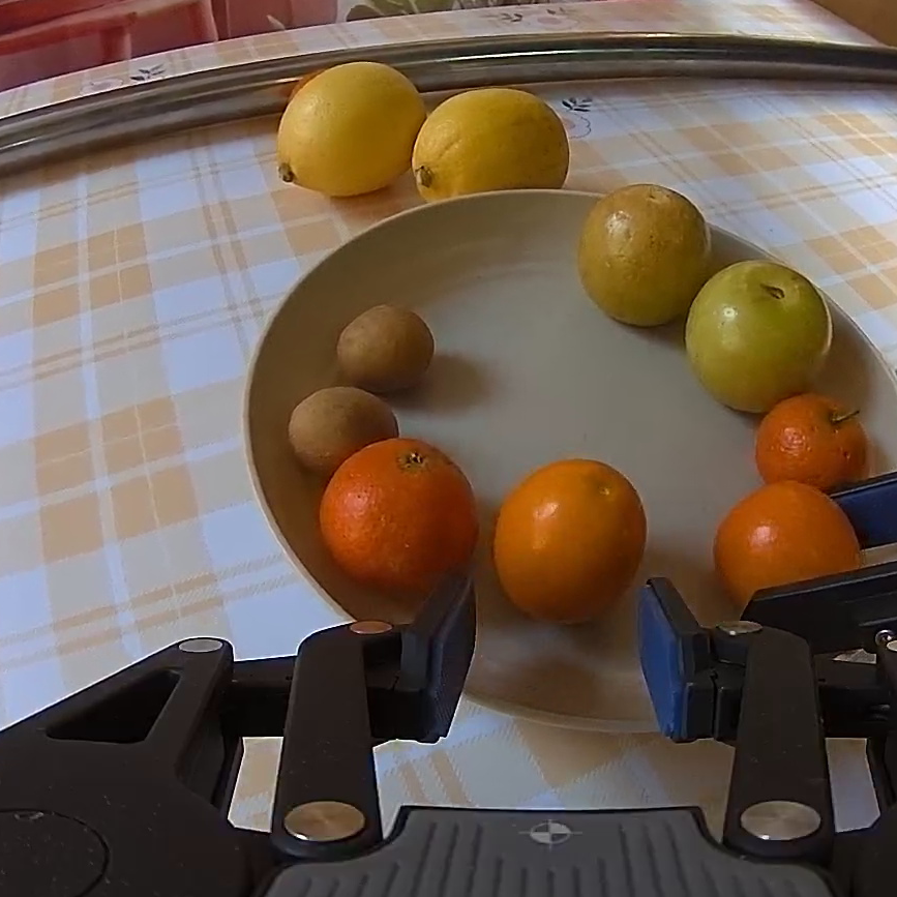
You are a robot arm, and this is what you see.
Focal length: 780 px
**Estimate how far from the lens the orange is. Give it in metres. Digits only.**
0.165

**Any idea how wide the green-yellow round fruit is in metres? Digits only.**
0.044

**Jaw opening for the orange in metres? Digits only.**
0.034

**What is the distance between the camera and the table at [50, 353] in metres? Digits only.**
0.230

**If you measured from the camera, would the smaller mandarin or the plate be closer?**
smaller mandarin

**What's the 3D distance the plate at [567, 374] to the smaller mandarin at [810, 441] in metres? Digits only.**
0.081

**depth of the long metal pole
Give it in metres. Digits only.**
0.369

